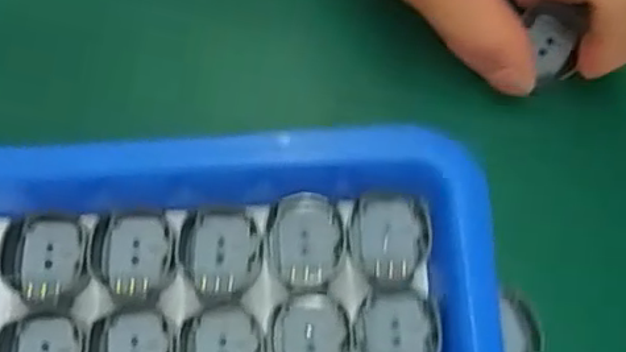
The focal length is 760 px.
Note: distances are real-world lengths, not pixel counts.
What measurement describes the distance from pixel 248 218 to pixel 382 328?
53 millimetres

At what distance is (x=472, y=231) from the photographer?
0.228 meters

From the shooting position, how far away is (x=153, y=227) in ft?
0.771

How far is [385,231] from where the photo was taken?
233 millimetres

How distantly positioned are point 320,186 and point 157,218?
51mm

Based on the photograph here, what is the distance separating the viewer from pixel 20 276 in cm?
23.1

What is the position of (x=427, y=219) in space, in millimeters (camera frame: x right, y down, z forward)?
(35, 13, 230)

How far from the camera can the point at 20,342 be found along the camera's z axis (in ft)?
0.739

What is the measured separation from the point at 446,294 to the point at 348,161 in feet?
0.168

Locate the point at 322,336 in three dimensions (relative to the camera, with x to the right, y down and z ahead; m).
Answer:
(0.003, 0.048, 0.224)

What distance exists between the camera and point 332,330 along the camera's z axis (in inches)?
8.86

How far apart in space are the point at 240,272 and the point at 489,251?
3.01 inches

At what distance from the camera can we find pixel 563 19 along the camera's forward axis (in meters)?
0.252

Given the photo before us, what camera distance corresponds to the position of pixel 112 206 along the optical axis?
0.233 m

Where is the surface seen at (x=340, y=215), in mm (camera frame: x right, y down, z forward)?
(9, 12, 234)

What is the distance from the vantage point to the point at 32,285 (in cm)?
23.1

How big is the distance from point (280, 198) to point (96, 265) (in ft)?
0.193

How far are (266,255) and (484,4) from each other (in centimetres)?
9.9
